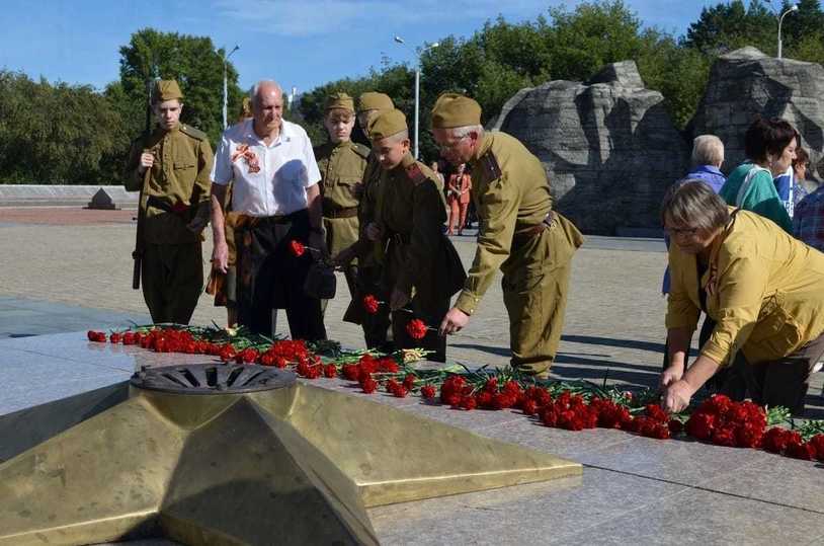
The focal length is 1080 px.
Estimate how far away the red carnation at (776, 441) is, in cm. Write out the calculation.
Edge pixels: (762, 440), (788, 440)
Actual size ≈ 8.8 cm
Apparent size = 788 − 762 = 26 px
Distance = focal length × actual size / apparent size = 1080 × 8.8 / 26 = 365.5 cm
